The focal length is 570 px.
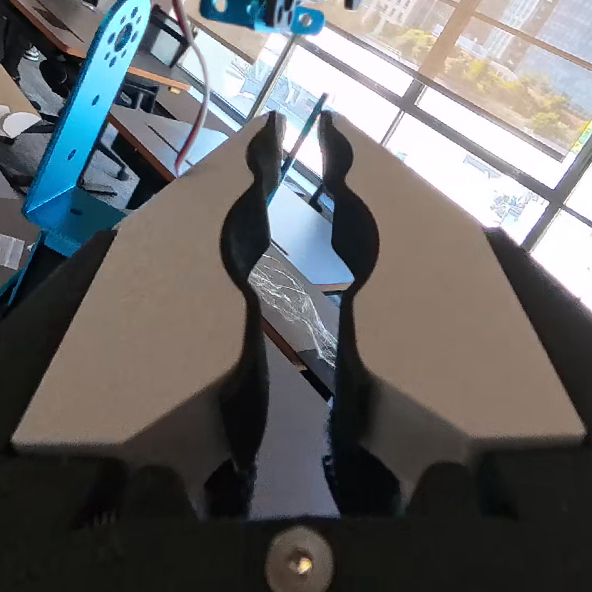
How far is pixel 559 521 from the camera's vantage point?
0.063 m

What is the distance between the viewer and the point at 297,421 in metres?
0.559

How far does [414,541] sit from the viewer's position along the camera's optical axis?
0.190 feet

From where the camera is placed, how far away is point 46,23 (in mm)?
2469

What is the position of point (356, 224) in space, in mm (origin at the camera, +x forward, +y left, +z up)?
(99, -10, 14)

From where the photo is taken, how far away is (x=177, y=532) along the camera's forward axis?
0.059 metres

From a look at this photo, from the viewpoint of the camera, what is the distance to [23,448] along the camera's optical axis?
0.070 metres

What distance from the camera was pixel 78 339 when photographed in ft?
0.262

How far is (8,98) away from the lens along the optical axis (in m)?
1.398

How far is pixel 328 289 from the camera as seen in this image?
189.0 centimetres
